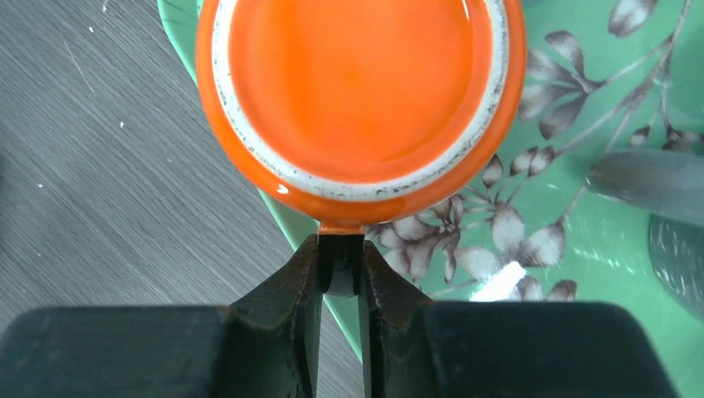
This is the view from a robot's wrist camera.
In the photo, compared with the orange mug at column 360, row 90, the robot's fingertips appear lower.
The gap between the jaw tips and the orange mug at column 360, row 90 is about 6.7 cm.
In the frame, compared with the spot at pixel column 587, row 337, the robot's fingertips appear higher.
